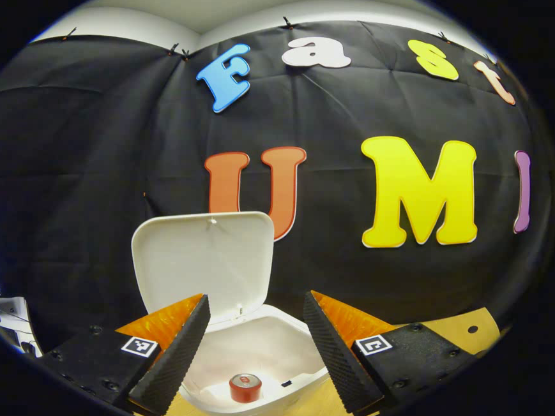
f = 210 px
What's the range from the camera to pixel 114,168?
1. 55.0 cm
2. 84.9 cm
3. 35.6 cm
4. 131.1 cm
1
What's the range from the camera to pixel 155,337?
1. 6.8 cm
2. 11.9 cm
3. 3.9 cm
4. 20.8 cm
1
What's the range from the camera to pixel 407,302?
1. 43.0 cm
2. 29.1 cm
1
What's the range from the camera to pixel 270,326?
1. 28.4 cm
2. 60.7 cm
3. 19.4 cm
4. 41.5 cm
1
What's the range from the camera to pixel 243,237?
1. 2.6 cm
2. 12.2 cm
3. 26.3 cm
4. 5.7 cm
3
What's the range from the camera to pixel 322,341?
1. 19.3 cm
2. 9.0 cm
2
